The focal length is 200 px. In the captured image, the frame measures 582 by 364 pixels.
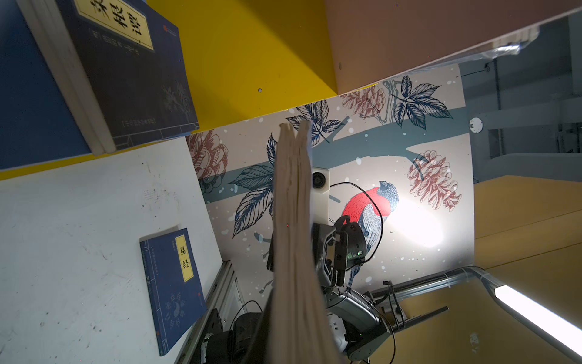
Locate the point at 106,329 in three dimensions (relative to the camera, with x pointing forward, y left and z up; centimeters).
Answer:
(27.0, 24.1, -18.7)

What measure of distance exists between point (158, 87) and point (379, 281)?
906 millimetres

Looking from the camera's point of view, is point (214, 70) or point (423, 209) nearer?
point (214, 70)

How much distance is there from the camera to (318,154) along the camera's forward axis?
71.5 centimetres

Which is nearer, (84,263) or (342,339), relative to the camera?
(84,263)

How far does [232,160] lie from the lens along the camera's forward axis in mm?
717

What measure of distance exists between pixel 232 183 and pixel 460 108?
82.3cm

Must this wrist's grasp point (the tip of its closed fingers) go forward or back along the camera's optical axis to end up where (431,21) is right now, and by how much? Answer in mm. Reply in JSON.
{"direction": "forward", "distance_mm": 40}

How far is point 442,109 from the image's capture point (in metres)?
0.700

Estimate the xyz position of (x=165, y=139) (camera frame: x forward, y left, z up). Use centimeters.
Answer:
(22.0, 13.4, 3.8)

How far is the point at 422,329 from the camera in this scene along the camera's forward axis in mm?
909

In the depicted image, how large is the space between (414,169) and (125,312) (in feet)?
2.730

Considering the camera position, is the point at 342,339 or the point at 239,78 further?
the point at 342,339

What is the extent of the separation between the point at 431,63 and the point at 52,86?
0.855 feet

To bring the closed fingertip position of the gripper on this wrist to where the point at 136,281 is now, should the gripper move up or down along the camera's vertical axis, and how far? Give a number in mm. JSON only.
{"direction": "down", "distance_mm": 107}

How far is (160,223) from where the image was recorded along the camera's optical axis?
0.431 m

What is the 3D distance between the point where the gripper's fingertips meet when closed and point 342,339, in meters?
0.380

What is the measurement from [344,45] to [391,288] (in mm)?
694

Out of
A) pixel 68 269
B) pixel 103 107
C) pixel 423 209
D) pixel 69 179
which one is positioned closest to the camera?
pixel 103 107

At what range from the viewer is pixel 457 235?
0.785 m

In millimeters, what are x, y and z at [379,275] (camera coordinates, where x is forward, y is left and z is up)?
(805, -350, -359)

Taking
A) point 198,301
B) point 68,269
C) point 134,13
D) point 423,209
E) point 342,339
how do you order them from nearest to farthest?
point 134,13 → point 68,269 → point 342,339 → point 198,301 → point 423,209

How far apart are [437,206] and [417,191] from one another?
0.100 metres

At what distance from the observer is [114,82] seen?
0.518 ft

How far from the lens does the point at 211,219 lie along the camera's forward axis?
74.6 cm

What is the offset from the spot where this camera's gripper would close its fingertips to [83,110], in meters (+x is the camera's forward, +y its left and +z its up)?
(0.048, 0.143, 0.094)

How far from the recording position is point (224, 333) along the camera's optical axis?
71mm
